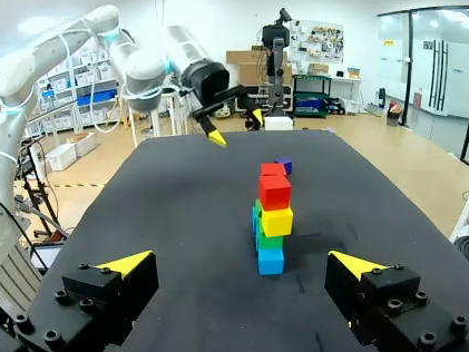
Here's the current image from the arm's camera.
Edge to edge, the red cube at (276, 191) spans 3.5 centimeters.
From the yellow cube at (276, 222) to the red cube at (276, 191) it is 3.7 centimeters.
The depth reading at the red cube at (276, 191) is 25.6 centimeters.
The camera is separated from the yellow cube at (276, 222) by 26.3 centimeters.
